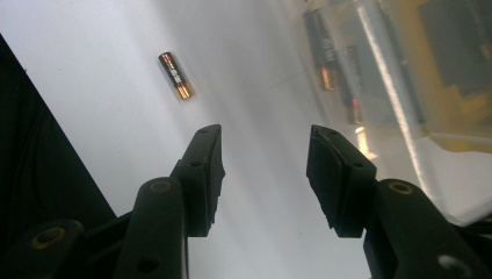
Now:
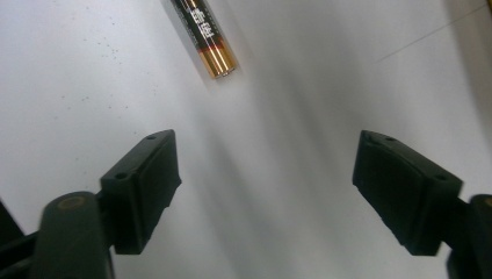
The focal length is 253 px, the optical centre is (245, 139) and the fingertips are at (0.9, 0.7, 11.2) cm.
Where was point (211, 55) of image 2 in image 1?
[181, 90]
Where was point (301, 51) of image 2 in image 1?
[227, 85]
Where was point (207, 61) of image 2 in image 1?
[178, 92]
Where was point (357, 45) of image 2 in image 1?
[257, 82]
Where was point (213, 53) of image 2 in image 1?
[181, 89]
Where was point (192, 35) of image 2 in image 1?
[171, 80]
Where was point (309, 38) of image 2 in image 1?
[231, 79]
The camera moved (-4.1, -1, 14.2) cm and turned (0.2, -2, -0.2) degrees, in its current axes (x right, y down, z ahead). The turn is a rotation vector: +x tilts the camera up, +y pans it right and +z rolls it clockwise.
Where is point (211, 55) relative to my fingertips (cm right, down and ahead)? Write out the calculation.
In image 1: (181, 90)
Lens distortion: small
With the camera's turn undone = (181, 90) rotated by (-0.2, 2, 0.2) degrees = (191, 91)
Disparity in y = 91 − 55 = 36 px
Pixels from centre = 91 − 139 = -48 px
Depth = (focal length × move down − pixels from centre × move ahead) ÷ disparity = (253 × (-1) − (-48) × 14.2) ÷ 36 = (-253 − (-681.6)) ÷ 36 = 428.6 ÷ 36 = 11.9 cm
Right of the camera = (x − centre x) × depth ÷ focal length = (211 − 245) × 11.9 ÷ 253 = -1.6 cm
Down from the camera = (y − centre y) × depth ÷ focal length = (55 − 139) × 11.9 ÷ 253 = -4.0 cm
Offset = (right, down, depth) − fingertips = (-1.6, -4.0, 11.9) − (0.9, 0.7, 11.2) = (-2.5, -4.7, 0.7) cm
Between the fingers? no
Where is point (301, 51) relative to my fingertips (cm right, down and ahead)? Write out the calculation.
In image 1: (227, 85)
Lens distortion: small
With the camera's turn undone = (227, 85) rotated by (-0.2, 2, 0.2) degrees = (236, 86)
Disparity in x = 236 − 301 = -65 px
Pixels from centre = 236 − 245 = -9 px
Depth = (focal length × move right − pixels from centre × move ahead) ÷ disparity = (253 × (-4.1) − (-9) × 14.2) ÷ (-65) = (-1037.3 − (-127.8)) ÷ (-65) = -909.5 ÷ (-65) = 14.0 cm
Right of the camera = (x − centre x) × depth ÷ focal length = (301 − 245) × 14.0 ÷ 253 = 3.1 cm
Down from the camera = (y − centre y) × depth ÷ focal length = (51 − 139) × 14.0 ÷ 253 = -4.9 cm
Offset = (right, down, depth) − fingertips = (3.1, -4.9, 14.0) − (0.9, 0.7, 11.2) = (2.2, -5.6, 2.8) cm
Between the fingers? no
